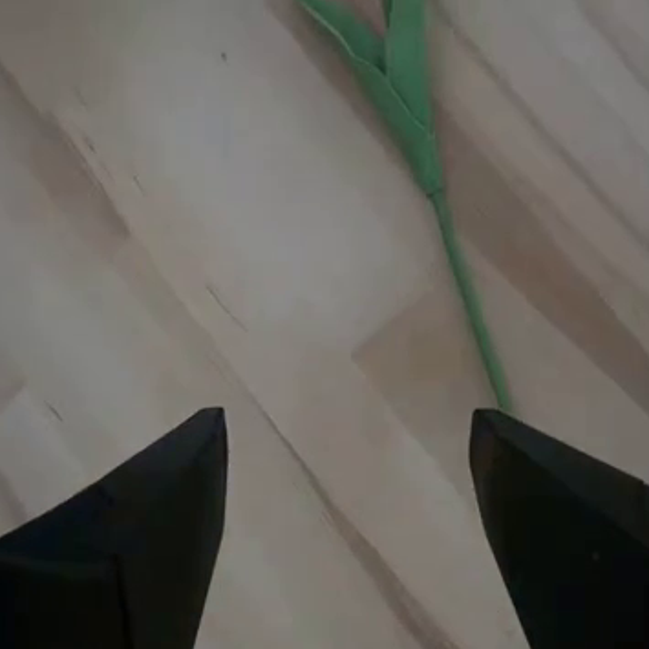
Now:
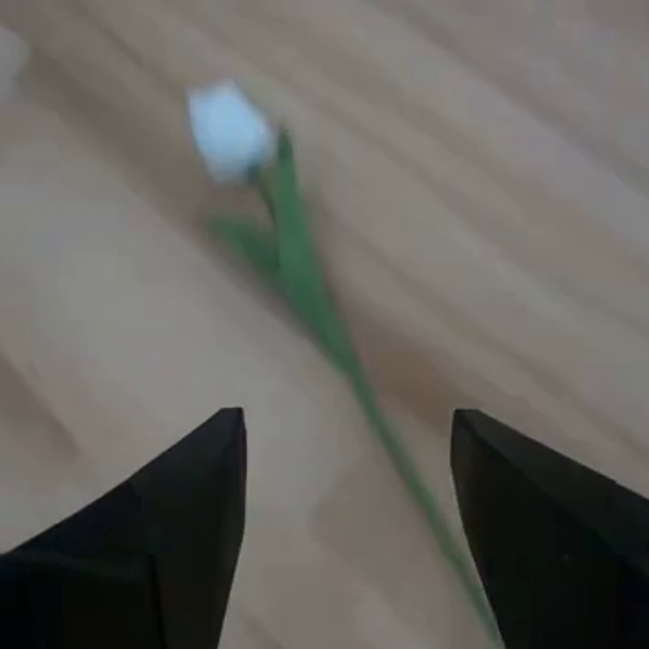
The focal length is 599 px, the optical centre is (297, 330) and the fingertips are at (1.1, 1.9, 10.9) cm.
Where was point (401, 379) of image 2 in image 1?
[490, 222]
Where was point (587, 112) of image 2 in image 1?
out of view
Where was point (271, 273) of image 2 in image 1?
[371, 76]
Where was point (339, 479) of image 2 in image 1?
[396, 316]
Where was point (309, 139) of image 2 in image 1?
out of view
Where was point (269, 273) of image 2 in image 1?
[369, 76]
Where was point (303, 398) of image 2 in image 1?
[377, 224]
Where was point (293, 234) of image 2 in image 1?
[405, 34]
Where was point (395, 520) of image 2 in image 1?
[448, 367]
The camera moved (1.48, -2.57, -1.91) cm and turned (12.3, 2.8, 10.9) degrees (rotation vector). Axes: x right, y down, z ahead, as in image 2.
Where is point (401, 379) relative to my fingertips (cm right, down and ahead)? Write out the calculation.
Same point in image 1: (490, 222)
Lens distortion: small
Corrected for the turn = (490, 222) rotated by (-12.3, -2.8, -10.9) degrees = (444, 321)
Parallax in y = 321 − 379 = -58 px
Pixels from centre = 321 − 330 = -9 px
Depth = (focal length × move down − pixels from centre × move ahead) / parallax = (599 × (-2.57) − (-9) × (-1.91)) / (-58) = (-1539.43 − 17.19) / (-58) = -1556.62 / (-58) = 26.8 cm
Right of the camera = (x − centre x) × depth / focal length = (401 − 297) × 26.8 / 599 = 4.7 cm
Down from the camera = (y − centre y) × depth / focal length = (379 − 330) × 26.8 / 599 = 2.2 cm
Offset = (right, down, depth) − fingertips = (4.7, 2.2, 26.8) − (1.1, 1.9, 10.9) = (3.6, 0.3, 15.9) cm
Is that point where the fingertips would close? no
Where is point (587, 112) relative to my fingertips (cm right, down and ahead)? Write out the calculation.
Same point in image 1: out of view, so can't triangulate
Estimated depth ≈ 26.3 cm
Right of the camera ≈ 12.9 cm
Down from the camera ≈ -9.7 cm
Offset = (right, down, depth) − fingertips = (12.9, -9.7, 26.3) − (1.1, 1.9, 10.9) = (11.8, -11.6, 15.4) cm
Is that point where the fingertips would close? no
